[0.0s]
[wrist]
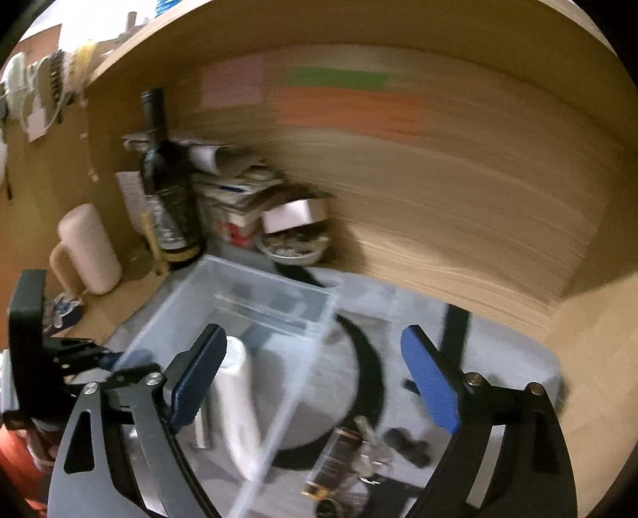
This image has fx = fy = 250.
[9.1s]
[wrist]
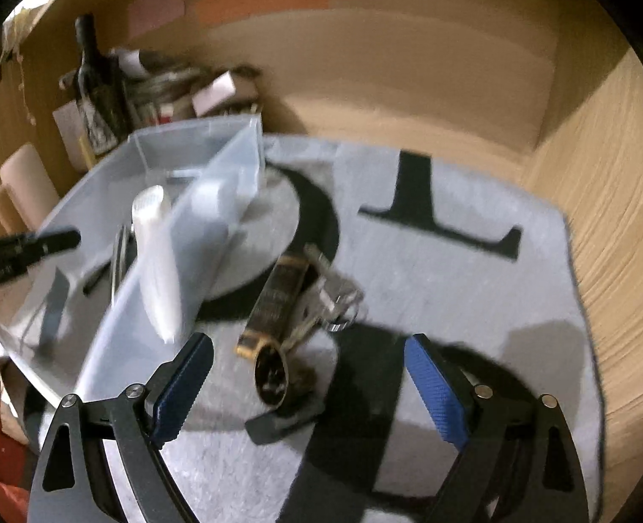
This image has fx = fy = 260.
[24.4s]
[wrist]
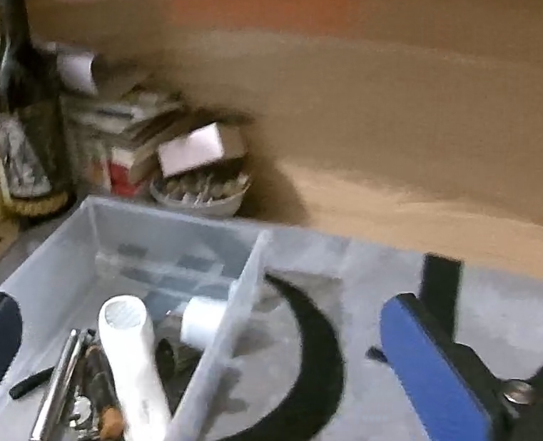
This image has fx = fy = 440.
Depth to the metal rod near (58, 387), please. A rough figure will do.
269 mm from the camera.
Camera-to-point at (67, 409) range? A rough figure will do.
Close to 265 mm.
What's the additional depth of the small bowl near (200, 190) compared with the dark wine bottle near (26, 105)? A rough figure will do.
Close to 95 mm.
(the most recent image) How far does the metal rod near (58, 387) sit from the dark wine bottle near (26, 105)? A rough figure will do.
Just about 253 mm.
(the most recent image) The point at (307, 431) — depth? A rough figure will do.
279 mm from the camera.
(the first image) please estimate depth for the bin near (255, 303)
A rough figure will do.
It's 298 mm away.
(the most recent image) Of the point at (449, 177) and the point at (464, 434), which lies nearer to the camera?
That's the point at (464, 434).
